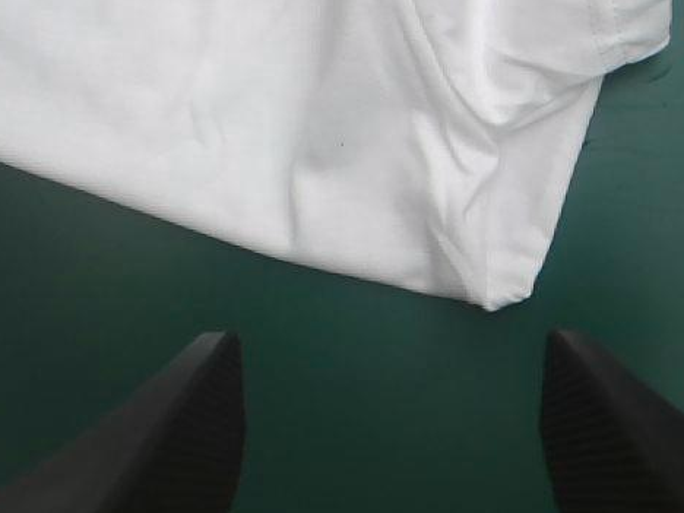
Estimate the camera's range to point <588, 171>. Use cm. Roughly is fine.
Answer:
23 centimeters.
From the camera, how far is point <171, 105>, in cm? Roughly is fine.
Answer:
Maybe 27 centimeters.
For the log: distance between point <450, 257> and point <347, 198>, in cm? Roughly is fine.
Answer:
I get 4 centimeters.
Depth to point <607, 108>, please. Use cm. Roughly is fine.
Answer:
About 23 centimeters.
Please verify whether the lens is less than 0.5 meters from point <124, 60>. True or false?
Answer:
true
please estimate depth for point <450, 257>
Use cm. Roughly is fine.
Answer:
That's 23 centimeters.
